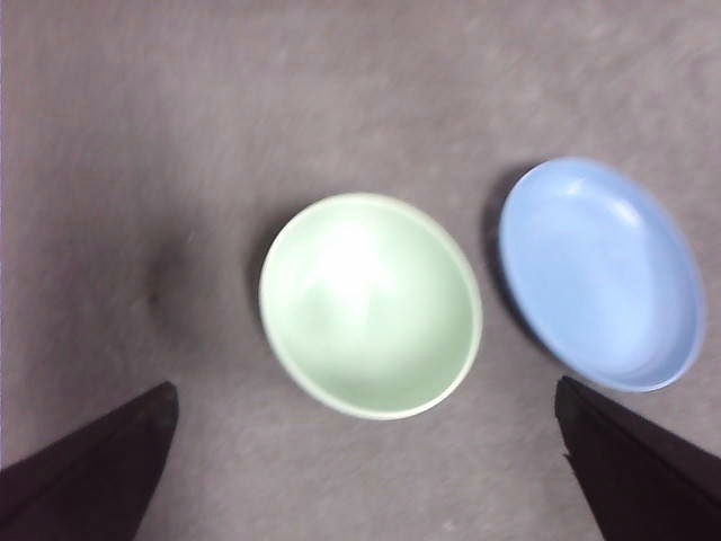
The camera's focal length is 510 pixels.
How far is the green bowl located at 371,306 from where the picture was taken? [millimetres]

Maybe 351 mm.

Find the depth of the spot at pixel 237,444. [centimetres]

About 29.6 cm from the camera.

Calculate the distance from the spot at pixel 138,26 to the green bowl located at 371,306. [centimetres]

About 26.4 cm.

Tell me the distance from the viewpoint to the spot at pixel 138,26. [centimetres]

37.4 cm, roughly.

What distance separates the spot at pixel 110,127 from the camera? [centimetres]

Approximately 33.8 cm.

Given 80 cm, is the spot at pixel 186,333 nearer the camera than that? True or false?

True.

